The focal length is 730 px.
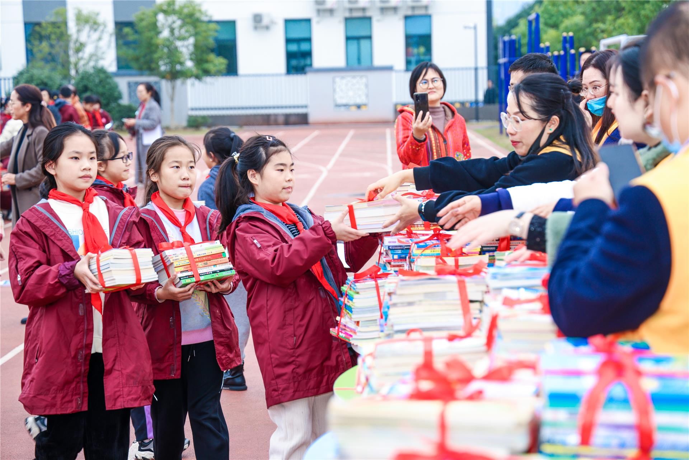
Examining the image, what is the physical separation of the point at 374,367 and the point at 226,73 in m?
37.8

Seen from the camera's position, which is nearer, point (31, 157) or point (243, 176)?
point (243, 176)

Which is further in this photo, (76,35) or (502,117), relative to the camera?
(76,35)

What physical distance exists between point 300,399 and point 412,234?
36.7 inches

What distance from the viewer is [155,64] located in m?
32.8

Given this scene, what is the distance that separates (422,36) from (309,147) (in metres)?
15.5

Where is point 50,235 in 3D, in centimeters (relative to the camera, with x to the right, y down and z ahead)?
(-139, 3, 346)

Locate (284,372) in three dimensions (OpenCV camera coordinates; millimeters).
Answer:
(-273, 651, 3342)

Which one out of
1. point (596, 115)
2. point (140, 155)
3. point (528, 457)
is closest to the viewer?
point (528, 457)

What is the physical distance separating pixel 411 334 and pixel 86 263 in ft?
5.83

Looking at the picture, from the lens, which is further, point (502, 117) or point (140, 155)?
point (140, 155)

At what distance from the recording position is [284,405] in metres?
3.40

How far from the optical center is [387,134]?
27875mm

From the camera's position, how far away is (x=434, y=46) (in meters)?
37.2

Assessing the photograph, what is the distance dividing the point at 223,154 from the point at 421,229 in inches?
95.6

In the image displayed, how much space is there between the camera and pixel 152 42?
1271 inches

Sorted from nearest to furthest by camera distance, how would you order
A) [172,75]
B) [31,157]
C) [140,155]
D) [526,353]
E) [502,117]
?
[526,353], [502,117], [31,157], [140,155], [172,75]

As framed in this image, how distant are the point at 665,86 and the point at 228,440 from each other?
2889 mm

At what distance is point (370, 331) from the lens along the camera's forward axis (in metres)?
2.88

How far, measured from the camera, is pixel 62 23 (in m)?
32.5

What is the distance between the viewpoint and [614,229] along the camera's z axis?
1.59 m

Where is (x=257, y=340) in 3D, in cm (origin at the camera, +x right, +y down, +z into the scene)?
(-41, 52, 344)

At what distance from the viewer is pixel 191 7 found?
32.1 metres
